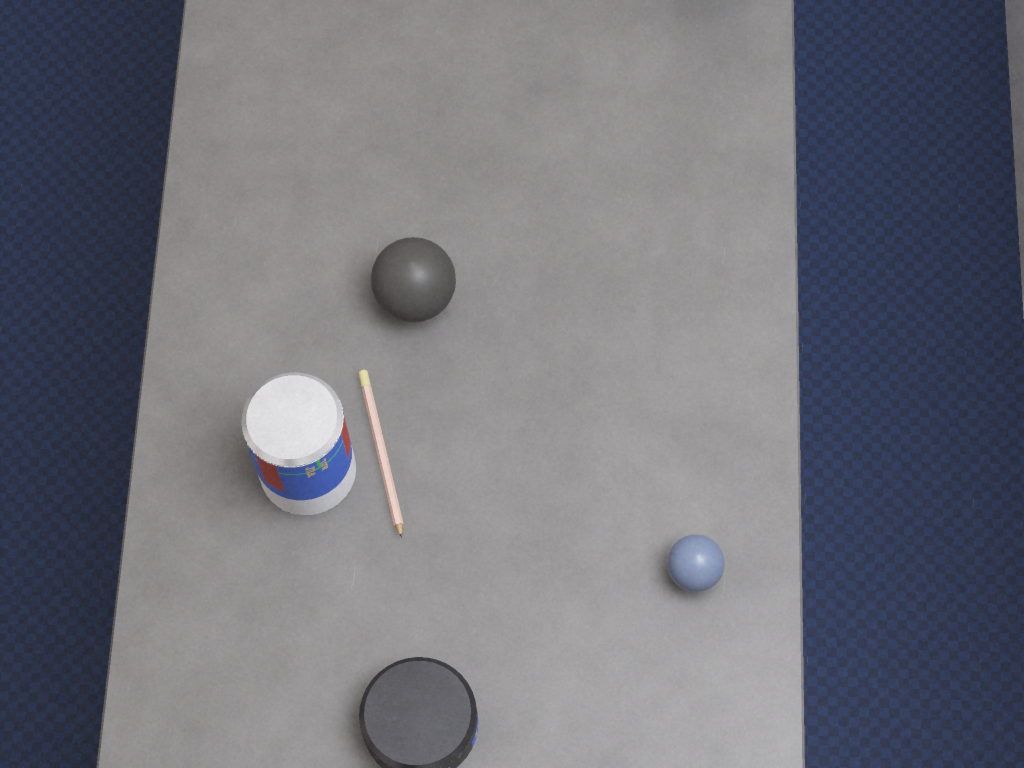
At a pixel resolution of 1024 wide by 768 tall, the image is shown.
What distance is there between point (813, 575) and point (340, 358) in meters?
0.74

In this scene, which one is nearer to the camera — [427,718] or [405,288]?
[427,718]

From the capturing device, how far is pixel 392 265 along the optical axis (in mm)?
1709

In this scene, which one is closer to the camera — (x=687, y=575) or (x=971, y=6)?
(x=687, y=575)

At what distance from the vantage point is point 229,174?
1818mm

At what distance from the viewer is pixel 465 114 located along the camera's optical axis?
1834mm

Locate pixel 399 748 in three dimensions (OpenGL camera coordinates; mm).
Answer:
(-80, -260, -1586)

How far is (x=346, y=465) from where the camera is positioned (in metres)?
1.66

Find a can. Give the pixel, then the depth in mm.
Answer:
(299, 443), 1601 mm

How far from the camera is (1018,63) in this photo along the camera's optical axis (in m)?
2.48

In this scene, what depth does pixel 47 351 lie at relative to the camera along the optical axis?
242.5cm

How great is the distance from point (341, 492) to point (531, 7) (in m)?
0.47

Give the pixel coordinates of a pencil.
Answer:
(381, 451)

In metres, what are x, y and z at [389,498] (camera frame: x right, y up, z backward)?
(-0.093, -0.087, -1.693)

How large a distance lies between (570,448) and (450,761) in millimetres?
269

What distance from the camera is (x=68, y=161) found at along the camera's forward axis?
99.21 inches

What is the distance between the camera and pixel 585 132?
5.984 ft

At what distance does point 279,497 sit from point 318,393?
0.10 meters

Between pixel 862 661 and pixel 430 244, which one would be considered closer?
pixel 430 244
